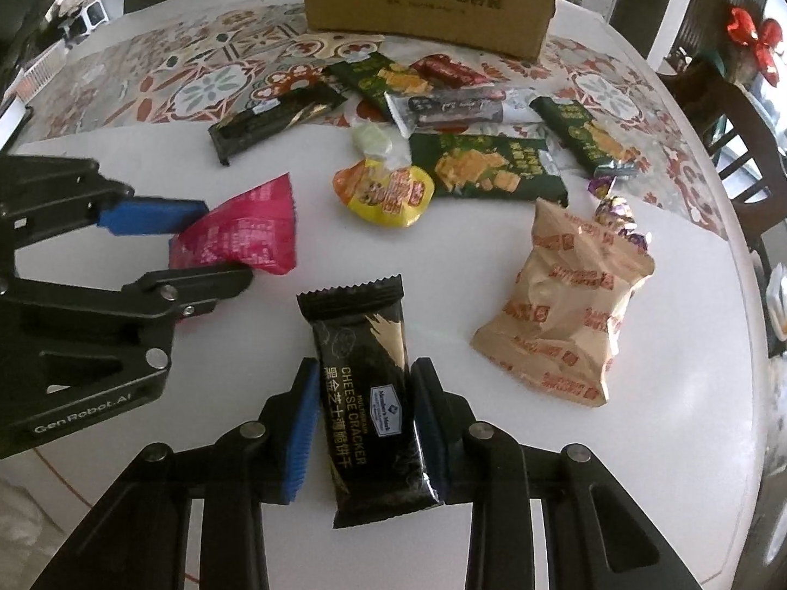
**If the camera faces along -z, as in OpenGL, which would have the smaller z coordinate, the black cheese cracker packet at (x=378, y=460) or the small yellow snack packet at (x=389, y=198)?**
The small yellow snack packet.

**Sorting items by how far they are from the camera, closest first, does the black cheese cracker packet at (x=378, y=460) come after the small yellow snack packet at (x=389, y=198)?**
No.

